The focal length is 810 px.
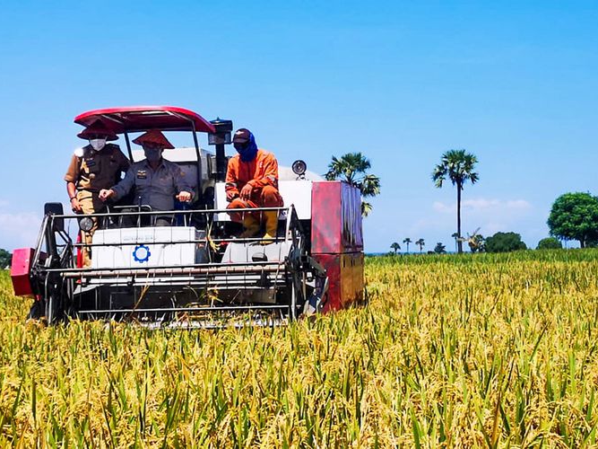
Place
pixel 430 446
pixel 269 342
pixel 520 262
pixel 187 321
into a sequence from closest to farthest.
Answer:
pixel 430 446
pixel 269 342
pixel 187 321
pixel 520 262

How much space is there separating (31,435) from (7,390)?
3.02ft

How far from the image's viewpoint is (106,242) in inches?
327

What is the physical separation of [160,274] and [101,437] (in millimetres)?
4300

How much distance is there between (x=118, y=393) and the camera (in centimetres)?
408

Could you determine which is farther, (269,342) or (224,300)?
(224,300)

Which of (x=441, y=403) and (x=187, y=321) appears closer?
(x=441, y=403)

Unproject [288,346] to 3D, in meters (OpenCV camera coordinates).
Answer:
(-0.07, 0.81, 5.38)

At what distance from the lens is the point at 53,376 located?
15.4 ft

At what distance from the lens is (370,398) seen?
4064mm

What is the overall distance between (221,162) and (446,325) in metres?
3.96

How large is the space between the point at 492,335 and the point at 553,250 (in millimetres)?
42033

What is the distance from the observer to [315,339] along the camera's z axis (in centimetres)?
547

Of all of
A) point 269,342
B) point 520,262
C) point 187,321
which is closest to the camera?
point 269,342

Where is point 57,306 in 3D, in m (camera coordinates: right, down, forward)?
(-2.32, 0.79, 7.75)

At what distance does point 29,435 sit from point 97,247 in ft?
16.8

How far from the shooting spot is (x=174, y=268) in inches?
292

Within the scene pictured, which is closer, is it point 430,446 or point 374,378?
point 430,446

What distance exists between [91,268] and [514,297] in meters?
4.93

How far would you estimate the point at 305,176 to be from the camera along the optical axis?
10.3 meters

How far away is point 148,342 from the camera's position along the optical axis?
590 centimetres

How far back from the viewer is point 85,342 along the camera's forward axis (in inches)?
233

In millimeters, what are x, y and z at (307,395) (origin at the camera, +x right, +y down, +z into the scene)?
(39, 826, 3919)
